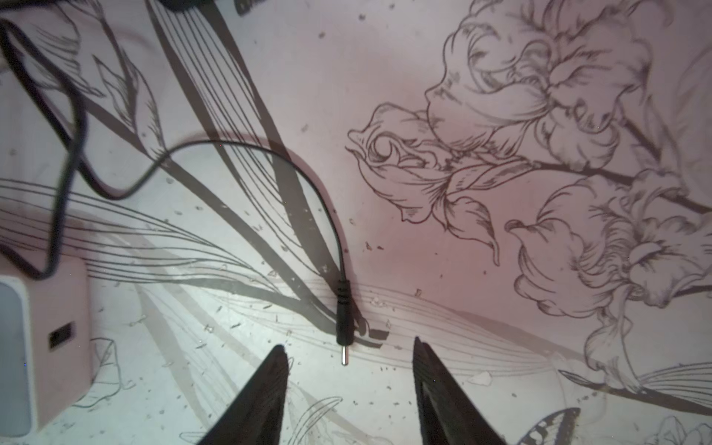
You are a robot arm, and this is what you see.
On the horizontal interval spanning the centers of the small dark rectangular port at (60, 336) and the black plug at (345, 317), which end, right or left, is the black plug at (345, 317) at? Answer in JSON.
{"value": "right"}
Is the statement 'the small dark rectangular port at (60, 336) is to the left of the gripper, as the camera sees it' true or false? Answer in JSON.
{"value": "true"}
